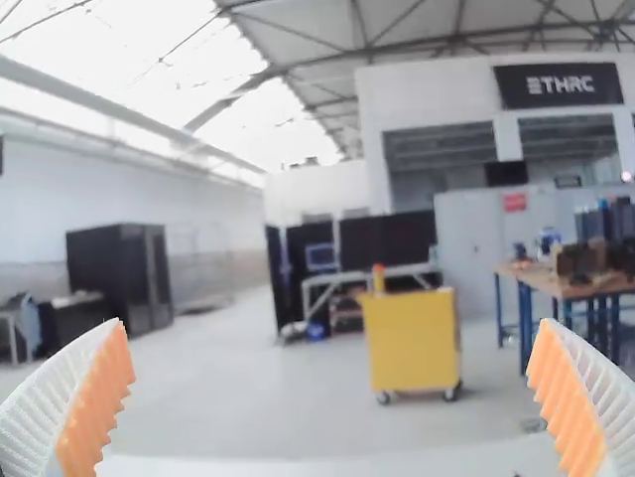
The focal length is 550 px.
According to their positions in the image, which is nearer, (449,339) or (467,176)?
(449,339)

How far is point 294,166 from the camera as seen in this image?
701.5 cm

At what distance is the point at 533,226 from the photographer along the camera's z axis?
17.198 ft

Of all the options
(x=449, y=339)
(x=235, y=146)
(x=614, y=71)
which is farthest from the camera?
(x=235, y=146)

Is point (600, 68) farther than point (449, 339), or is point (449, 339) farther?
point (600, 68)

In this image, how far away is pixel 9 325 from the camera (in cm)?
399.7

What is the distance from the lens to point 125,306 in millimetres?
5291

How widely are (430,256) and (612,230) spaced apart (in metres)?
2.49

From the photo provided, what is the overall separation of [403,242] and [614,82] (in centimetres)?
308.0

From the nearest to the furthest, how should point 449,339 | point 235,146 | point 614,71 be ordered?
point 449,339 < point 614,71 < point 235,146

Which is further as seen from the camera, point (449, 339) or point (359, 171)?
point (359, 171)

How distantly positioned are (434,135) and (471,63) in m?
0.95

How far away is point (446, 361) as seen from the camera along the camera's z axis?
324.6cm

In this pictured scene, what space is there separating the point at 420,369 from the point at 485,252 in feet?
7.88

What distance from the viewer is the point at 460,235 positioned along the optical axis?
17.719 feet

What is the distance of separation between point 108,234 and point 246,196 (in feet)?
9.17

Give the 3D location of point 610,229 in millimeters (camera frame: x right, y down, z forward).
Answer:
(1810, -135, 3026)

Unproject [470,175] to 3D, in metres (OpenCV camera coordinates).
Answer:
(1.572, -0.809, 5.694)

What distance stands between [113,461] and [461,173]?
199.52 inches

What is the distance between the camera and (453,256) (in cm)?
542.6

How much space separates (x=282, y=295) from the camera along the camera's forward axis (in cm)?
570.1

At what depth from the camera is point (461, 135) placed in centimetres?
560.2

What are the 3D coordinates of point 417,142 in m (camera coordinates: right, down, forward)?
(0.990, -1.158, 5.734)
